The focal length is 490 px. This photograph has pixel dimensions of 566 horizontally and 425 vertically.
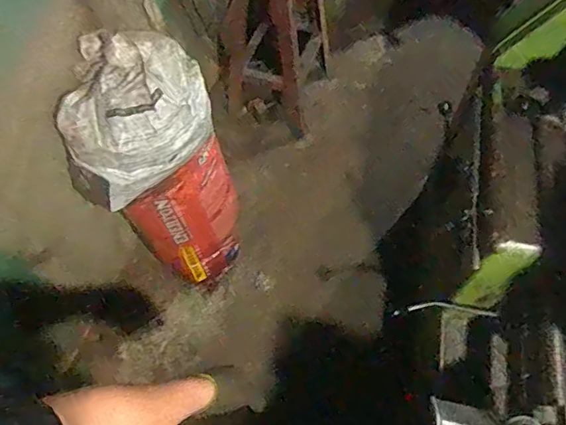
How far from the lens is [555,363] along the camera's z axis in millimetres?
860

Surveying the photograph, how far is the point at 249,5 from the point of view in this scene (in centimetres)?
180.2

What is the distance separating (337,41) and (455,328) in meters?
1.337

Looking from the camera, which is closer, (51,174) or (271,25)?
(51,174)

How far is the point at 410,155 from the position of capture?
1.931 meters

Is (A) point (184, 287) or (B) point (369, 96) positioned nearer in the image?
(A) point (184, 287)

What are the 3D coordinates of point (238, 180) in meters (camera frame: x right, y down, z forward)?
(-0.190, -0.137, 2.070)

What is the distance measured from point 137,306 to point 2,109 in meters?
0.867

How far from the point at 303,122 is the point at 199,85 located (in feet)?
2.726

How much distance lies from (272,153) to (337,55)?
1.644 ft

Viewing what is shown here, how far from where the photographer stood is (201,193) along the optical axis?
55.16 inches

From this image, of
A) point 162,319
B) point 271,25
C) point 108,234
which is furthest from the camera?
point 271,25

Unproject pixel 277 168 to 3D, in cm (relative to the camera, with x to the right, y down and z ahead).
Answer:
(-2.4, -18.7, 206.2)

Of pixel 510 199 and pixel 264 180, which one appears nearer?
pixel 510 199

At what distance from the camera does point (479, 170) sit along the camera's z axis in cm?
105.4

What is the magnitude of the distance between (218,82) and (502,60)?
3.932ft

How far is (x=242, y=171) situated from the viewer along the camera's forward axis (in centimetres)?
207.2

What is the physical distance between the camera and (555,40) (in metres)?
1.052

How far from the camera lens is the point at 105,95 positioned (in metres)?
1.146

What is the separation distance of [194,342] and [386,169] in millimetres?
998

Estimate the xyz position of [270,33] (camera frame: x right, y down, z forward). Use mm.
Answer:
(-49, -715, 1951)

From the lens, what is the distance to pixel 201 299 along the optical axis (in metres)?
1.700

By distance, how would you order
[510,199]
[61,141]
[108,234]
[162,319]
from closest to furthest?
1. [510,199]
2. [61,141]
3. [108,234]
4. [162,319]
